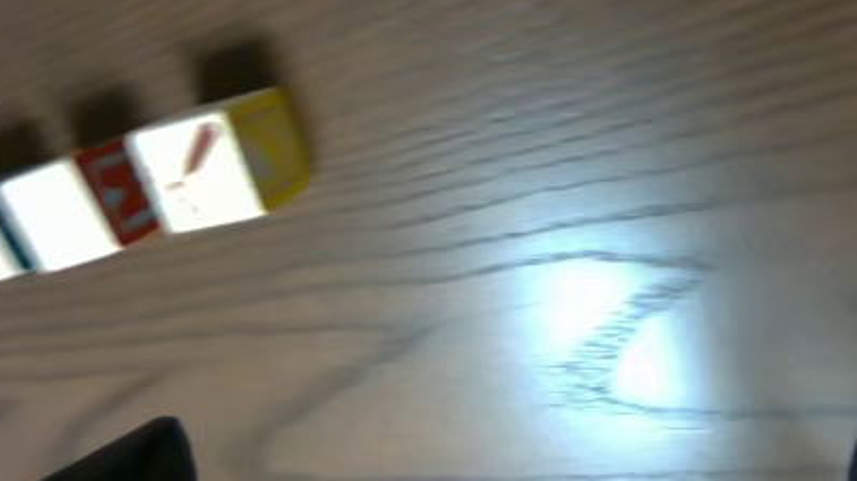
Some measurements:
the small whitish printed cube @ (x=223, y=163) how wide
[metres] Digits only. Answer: 0.029
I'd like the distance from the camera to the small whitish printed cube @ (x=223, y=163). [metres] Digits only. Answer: 0.179
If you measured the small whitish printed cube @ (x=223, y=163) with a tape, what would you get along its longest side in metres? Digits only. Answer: 0.043
